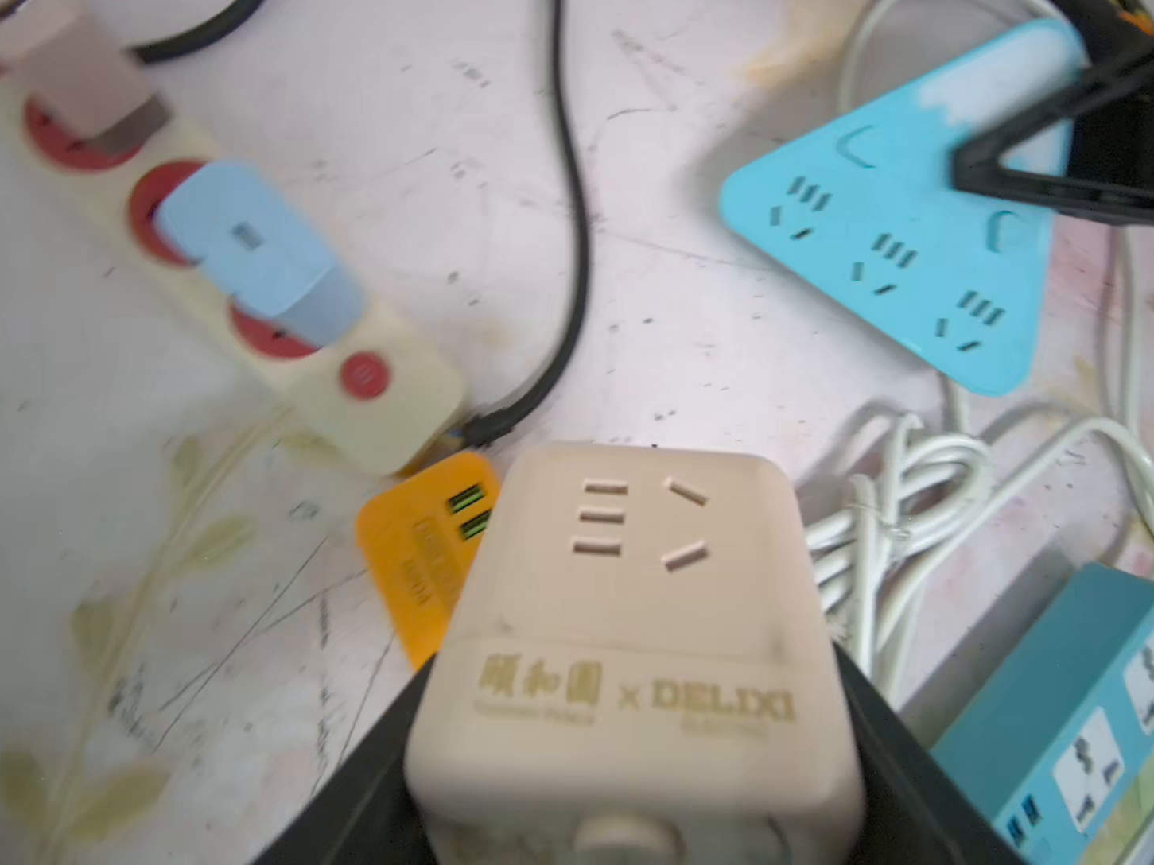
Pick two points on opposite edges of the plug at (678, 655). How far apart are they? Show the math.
Real size ≈ 5.2 cm
Edges: (438, 655), (833, 655)
Size in the image = 833 − 438 = 395 px
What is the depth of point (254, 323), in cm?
18.1
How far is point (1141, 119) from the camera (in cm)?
19.0
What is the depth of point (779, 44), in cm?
29.2
